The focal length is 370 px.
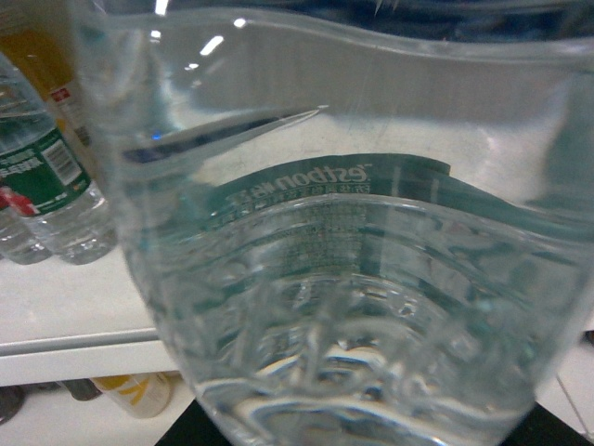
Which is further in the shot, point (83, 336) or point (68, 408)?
point (68, 408)

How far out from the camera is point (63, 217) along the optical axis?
30.8cm

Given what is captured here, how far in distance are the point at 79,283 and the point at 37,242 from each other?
0.070 metres

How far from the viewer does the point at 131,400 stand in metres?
0.482

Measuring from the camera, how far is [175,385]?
54.8cm

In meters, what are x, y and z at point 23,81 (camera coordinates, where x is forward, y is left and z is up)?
(0.263, 0.201, 0.110)

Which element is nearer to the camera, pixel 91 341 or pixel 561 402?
pixel 91 341

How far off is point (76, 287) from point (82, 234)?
1.84 inches

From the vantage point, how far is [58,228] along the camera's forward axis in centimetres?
31.3

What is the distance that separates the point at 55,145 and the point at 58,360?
0.165 meters

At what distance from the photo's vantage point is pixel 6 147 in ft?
0.864

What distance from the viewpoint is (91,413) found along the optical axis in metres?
0.550

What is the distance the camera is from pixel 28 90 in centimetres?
26.5

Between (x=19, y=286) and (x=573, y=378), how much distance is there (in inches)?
25.48

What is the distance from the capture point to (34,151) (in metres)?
0.273

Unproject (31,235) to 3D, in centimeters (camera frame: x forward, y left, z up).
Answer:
(34.3, 25.4, -0.2)

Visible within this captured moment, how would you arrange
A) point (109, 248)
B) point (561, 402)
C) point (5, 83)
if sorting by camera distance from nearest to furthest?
point (5, 83) < point (109, 248) < point (561, 402)
